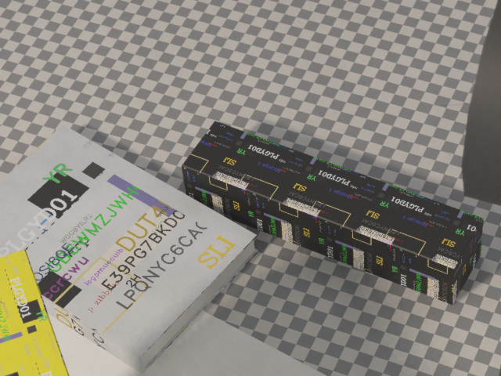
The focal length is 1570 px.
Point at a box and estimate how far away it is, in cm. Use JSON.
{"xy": [335, 211], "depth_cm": 103.0}
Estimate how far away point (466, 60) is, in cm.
116.6
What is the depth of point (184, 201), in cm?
107.3
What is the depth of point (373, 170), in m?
1.104
